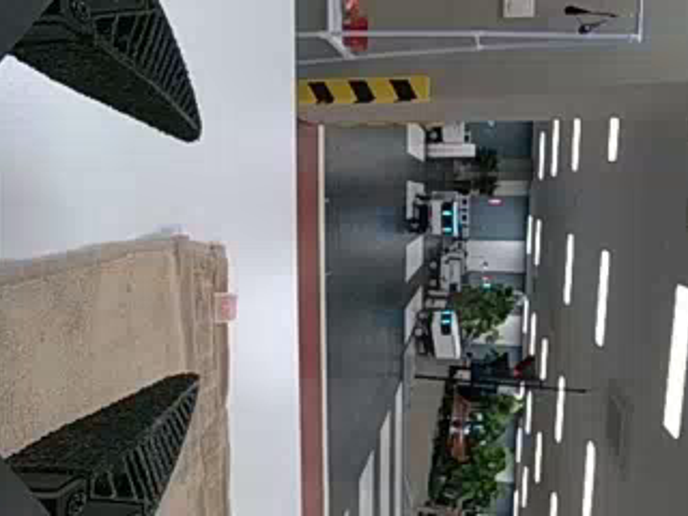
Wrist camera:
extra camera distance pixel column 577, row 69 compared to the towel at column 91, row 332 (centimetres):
151
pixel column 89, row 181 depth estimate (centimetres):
29
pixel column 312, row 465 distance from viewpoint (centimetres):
317
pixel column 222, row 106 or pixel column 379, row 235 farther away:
pixel column 379, row 235
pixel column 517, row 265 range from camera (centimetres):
921
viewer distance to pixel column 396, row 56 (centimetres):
199
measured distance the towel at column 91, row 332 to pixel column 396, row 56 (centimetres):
197
